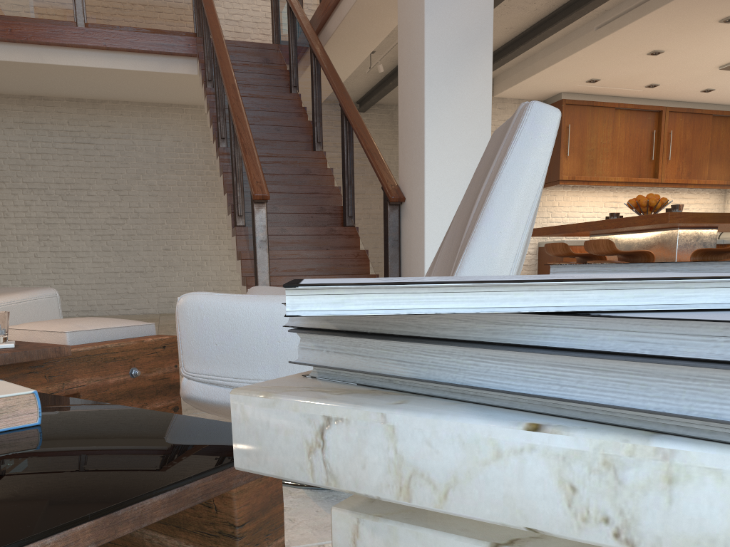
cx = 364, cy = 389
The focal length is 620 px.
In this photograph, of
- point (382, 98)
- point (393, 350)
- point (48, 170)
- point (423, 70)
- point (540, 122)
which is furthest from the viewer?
point (382, 98)

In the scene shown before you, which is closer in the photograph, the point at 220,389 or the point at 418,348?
the point at 418,348

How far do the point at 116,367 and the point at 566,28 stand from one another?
6.57 metres

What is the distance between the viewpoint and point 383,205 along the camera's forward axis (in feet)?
14.2

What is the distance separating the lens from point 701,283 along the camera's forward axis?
0.31 meters

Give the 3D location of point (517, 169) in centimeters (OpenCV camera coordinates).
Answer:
(38, -55, 154)

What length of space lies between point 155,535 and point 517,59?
8113 mm

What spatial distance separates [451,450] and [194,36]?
8.22 m

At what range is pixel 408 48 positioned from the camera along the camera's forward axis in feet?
12.7

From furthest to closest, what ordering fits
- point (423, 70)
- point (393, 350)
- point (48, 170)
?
1. point (48, 170)
2. point (423, 70)
3. point (393, 350)

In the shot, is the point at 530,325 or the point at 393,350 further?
the point at 393,350

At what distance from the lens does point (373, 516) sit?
0.43 metres

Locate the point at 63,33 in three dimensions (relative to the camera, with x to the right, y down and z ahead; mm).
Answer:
(-3268, -3860, 6744)

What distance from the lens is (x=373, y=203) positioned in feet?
14.9

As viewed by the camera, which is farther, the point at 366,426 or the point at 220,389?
the point at 220,389

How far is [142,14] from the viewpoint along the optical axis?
7.01m

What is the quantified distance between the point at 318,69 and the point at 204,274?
4059 millimetres

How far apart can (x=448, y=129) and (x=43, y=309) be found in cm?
250

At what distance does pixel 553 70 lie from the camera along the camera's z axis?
7242 millimetres

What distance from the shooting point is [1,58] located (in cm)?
671

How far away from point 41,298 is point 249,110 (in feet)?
14.1

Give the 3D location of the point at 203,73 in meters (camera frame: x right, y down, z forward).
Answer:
(-1.76, -3.45, 6.79)

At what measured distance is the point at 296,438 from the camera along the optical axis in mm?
392
